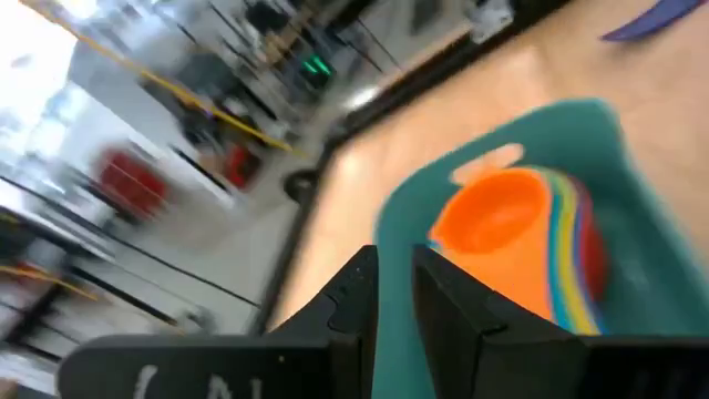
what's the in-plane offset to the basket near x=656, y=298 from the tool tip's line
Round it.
right 0.14 meters and down 0.05 meters
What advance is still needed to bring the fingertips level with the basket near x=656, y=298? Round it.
0.05 meters
